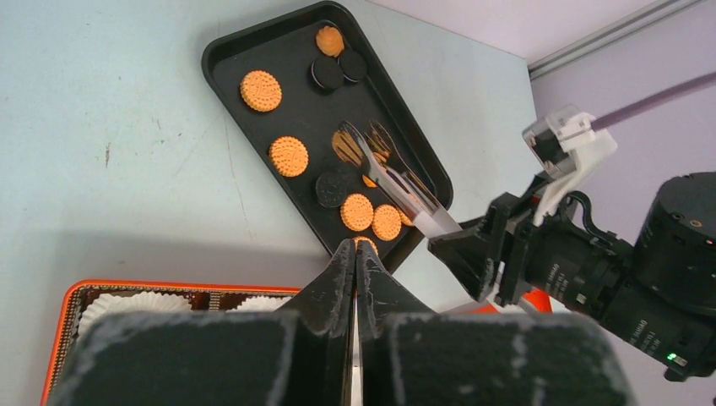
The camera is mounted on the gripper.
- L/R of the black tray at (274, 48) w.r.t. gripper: left
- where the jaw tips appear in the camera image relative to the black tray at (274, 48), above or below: below
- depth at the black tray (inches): 17.8
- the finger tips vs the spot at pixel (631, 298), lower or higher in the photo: higher
